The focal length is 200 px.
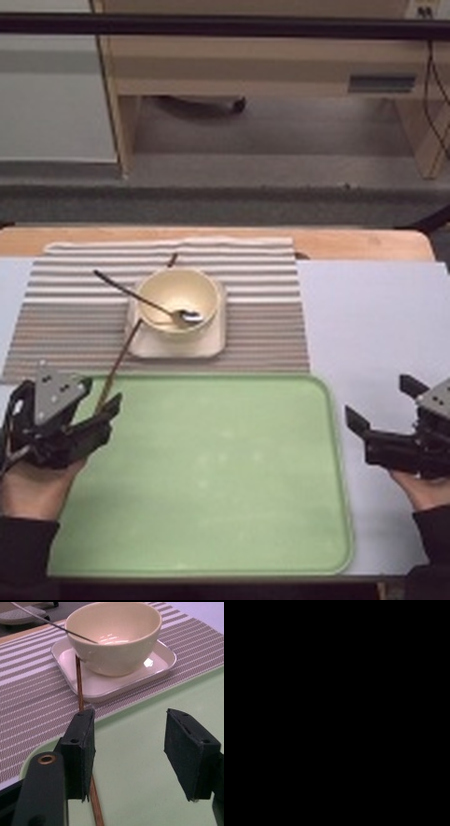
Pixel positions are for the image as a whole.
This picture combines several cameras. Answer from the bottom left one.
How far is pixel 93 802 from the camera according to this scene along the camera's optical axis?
172mm

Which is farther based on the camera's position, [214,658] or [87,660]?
[214,658]

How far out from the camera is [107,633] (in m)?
0.303

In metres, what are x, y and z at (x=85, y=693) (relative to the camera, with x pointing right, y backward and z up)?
(-0.034, -0.263, 0.027)

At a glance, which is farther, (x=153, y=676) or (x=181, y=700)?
(x=153, y=676)

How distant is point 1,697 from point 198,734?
268mm

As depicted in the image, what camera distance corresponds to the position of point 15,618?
5.118 ft

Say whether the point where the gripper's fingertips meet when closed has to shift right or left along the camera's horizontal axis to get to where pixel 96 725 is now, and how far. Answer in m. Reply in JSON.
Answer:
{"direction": "left", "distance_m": 0.025}

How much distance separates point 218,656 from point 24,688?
286 mm

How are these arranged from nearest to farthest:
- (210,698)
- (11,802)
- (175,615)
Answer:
(11,802) < (210,698) < (175,615)

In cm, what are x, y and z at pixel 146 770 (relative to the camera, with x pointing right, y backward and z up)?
(3.2, -19.0, -5.3)

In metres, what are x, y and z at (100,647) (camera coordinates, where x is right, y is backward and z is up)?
(-0.012, -0.216, 0.071)

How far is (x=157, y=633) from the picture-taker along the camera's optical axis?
0.759 ft

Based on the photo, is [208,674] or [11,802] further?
[208,674]

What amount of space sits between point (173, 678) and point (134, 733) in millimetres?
105

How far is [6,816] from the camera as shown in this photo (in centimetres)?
6.4

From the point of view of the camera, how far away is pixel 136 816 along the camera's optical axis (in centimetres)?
16.5

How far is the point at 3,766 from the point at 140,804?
0.141 meters

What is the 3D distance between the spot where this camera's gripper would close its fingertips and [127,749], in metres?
0.097

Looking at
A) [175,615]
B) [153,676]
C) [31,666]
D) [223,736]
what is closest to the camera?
[223,736]

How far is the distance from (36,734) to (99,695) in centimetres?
8.5

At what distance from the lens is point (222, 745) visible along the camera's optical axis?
0.202 metres

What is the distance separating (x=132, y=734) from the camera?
0.217 m

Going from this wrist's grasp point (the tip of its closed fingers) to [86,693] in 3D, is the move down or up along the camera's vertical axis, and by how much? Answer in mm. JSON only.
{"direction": "up", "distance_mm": 35}

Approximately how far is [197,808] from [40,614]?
1.828 m

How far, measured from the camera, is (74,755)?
0.244 ft

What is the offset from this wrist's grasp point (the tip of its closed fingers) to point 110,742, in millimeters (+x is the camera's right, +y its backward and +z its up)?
(-10, -98, -22)
